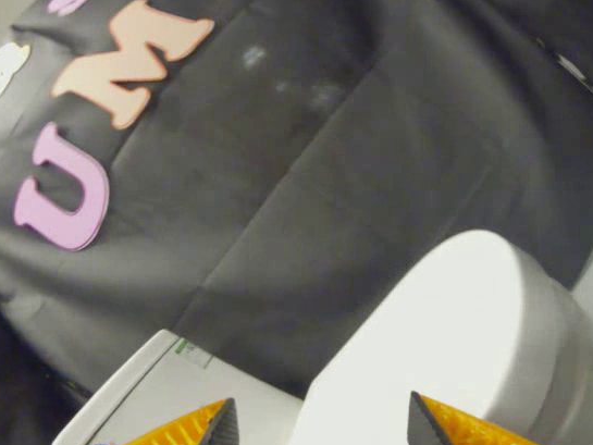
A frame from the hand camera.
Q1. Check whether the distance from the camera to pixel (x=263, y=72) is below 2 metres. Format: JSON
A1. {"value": true}

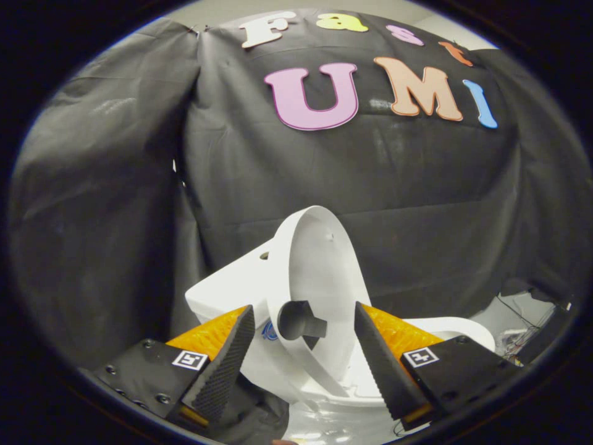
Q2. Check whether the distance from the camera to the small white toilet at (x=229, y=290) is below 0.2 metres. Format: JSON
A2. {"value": false}

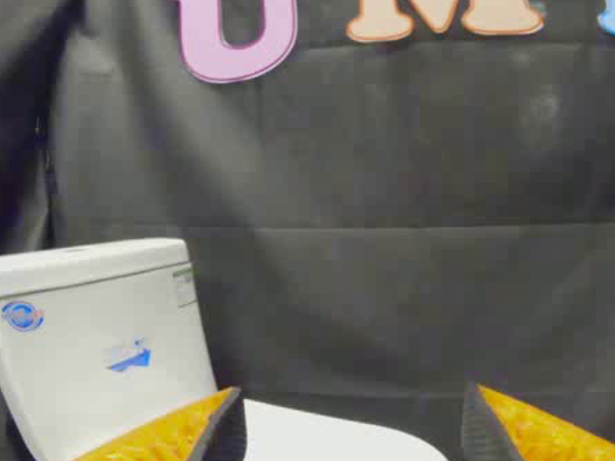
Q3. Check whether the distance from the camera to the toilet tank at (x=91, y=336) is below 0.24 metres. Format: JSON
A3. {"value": false}

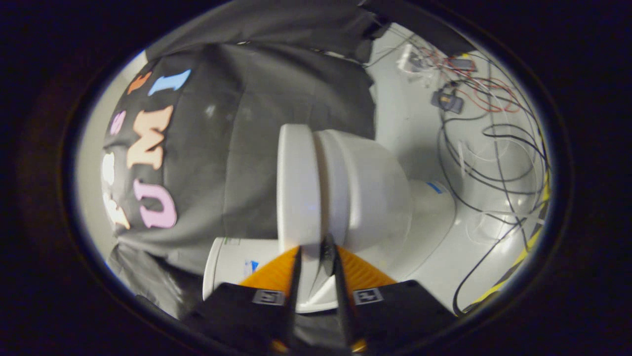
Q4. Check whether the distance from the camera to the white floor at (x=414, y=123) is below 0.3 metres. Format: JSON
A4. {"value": false}

